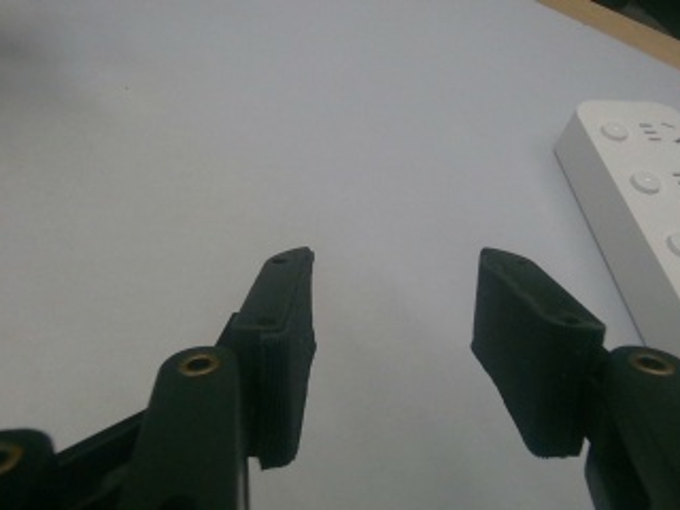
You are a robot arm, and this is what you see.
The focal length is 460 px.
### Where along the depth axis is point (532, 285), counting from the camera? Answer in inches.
3.3 inches

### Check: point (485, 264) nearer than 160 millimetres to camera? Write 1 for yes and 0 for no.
1

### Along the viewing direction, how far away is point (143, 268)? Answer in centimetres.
22.7 centimetres

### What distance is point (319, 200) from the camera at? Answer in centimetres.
26.2 centimetres

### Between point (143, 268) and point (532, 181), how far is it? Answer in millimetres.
226 millimetres

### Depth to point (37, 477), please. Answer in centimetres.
5.3 centimetres

